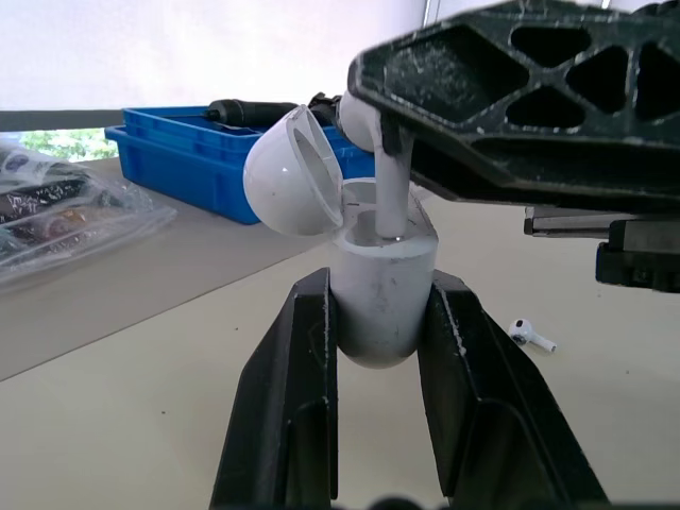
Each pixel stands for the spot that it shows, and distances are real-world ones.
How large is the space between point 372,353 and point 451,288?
19 mm

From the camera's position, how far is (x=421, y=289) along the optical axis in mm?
74

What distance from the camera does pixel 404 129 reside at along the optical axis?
0.204 ft

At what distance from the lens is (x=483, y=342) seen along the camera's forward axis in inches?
2.59

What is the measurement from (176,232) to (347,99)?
340mm

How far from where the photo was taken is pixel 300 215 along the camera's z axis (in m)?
0.07

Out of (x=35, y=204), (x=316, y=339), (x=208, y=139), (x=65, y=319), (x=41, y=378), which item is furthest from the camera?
(x=208, y=139)

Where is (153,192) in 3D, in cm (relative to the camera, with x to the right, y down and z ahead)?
(-20.5, -6.7, 45.5)

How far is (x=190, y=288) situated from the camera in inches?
11.39

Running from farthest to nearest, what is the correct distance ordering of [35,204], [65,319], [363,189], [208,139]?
[208,139]
[35,204]
[65,319]
[363,189]

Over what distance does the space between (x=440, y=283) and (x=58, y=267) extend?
0.29 meters

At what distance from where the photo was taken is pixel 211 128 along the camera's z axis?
0.52 m

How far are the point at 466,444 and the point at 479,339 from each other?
16mm

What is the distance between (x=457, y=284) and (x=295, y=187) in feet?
0.12

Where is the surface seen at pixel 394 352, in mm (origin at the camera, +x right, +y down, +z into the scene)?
(10, 18, 78)

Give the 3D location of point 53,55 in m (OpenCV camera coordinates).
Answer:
(-0.417, -0.287, 0.598)

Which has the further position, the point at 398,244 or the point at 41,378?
the point at 41,378

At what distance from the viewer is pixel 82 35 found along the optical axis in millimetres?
620

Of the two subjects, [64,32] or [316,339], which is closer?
[316,339]

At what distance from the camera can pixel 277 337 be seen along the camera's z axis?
68 mm

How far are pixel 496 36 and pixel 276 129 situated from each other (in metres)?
0.04

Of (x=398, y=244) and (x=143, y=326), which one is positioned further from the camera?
(x=143, y=326)

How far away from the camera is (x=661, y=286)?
89mm
